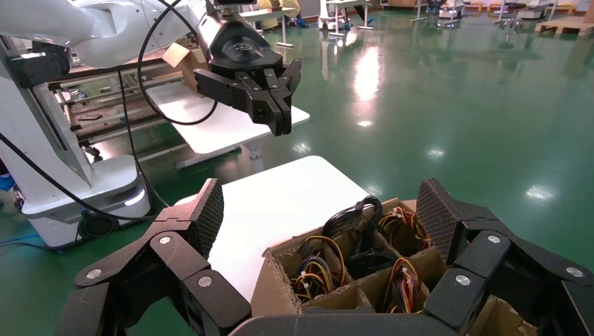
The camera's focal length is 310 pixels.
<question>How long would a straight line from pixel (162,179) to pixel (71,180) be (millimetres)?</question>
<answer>784 mm</answer>
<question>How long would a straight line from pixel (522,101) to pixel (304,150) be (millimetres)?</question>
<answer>2313 mm</answer>
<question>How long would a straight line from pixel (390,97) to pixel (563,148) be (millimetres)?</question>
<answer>1568 mm</answer>
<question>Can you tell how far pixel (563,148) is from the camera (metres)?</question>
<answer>2.284 m</answer>
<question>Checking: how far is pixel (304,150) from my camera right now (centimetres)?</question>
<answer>254.7 cm</answer>
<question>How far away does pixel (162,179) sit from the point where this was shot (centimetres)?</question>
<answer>234.6 cm</answer>
